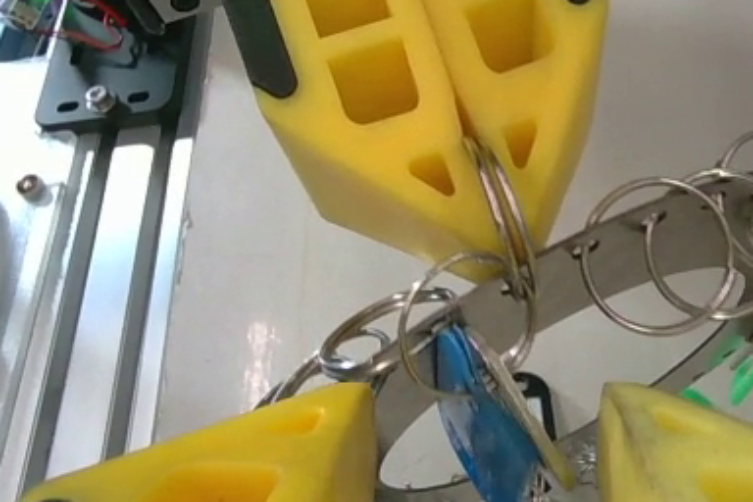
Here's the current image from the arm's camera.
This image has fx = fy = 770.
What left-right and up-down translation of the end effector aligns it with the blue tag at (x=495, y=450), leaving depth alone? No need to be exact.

1 millimeter right and 16 millimeters down

